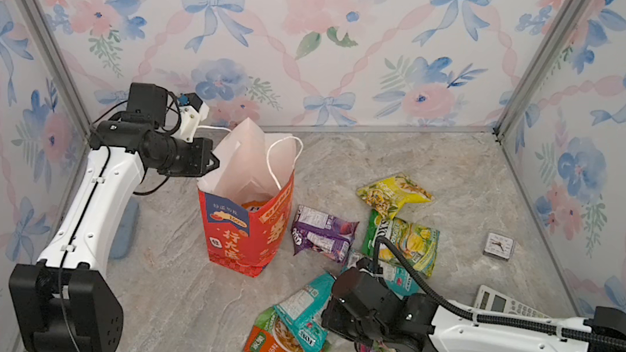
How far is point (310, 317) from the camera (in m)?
0.858
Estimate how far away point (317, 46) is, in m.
1.075
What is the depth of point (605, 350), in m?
0.484
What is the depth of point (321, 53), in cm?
108.3
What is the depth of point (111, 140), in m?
0.585
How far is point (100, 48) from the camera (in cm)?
106.8
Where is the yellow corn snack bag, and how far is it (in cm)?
(387, 196), 104.3 cm
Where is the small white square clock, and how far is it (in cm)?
(497, 246), 97.2 cm
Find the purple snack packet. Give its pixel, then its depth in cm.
(325, 235), 97.1 cm
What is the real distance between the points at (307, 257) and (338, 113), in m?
0.456
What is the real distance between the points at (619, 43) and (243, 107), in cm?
84.8
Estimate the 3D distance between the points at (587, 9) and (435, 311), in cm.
79.7
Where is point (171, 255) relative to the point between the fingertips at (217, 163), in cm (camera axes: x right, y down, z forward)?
-12.2, 20.6, 14.3
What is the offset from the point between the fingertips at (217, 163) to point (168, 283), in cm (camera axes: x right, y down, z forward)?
-11.7, 25.8, 9.7
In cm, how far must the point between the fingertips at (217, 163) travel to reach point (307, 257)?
31.4
